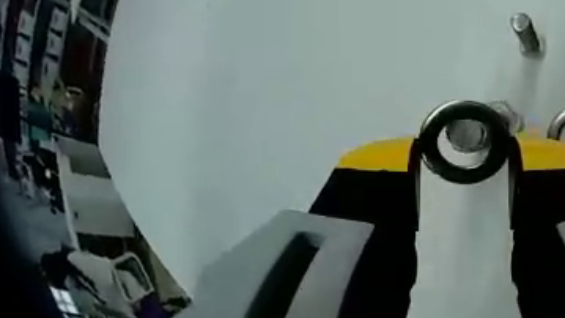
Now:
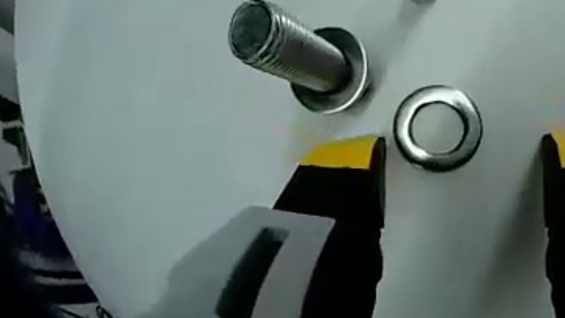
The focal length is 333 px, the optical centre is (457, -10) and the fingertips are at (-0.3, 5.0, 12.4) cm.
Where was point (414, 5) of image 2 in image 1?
[531, 60]
